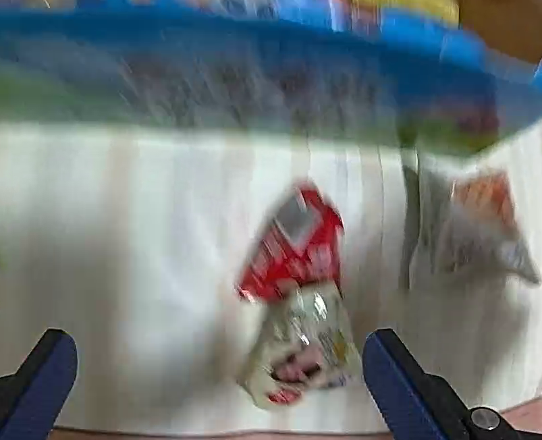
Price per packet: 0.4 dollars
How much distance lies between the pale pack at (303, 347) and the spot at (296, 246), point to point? Looks like 2.1 in.
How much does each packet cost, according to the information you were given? 0.4 dollars
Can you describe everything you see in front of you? A red and pale wrapped item lies on a light, streaked surface between two dark gripper fingers. Another pale packet with an orange-red patch sits off to the right. A blue object with colorful markings stretches across the top, and the picture is quite blurry.
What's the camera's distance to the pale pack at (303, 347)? Roughly 7.9 in from the viewpoint.
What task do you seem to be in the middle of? Picking up small packets
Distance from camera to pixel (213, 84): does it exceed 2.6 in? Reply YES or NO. YES
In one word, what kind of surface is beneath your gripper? Tabletop
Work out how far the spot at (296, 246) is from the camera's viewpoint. Its depth is about 7.6 in.
